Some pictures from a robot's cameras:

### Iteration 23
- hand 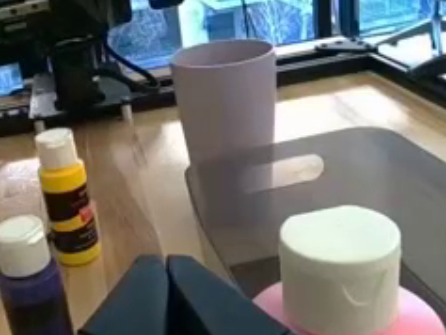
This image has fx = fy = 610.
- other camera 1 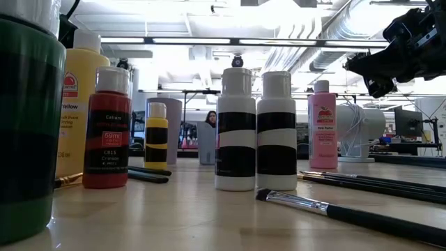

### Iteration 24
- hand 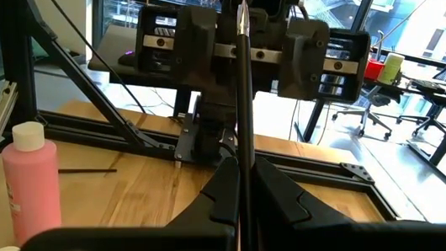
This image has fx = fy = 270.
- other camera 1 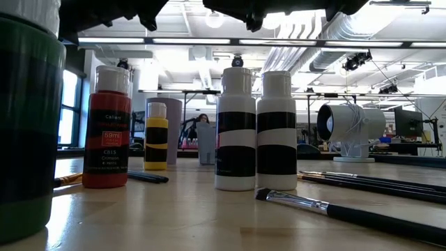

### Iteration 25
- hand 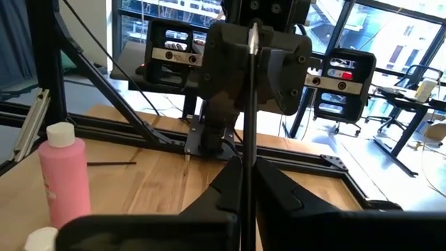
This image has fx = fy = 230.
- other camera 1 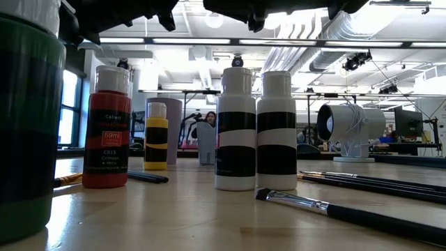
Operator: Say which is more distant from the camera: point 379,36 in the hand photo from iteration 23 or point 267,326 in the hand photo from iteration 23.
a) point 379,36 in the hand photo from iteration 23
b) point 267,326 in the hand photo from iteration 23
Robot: a
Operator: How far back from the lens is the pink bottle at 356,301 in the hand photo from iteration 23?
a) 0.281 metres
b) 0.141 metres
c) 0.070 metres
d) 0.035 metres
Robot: b
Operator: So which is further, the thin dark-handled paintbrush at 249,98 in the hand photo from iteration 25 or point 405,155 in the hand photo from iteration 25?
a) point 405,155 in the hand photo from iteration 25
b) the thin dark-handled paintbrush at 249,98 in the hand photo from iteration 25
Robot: a
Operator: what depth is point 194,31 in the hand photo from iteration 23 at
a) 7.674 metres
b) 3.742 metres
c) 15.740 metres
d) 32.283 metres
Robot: b
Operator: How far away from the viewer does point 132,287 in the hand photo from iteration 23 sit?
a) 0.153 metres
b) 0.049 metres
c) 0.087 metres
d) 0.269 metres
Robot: c
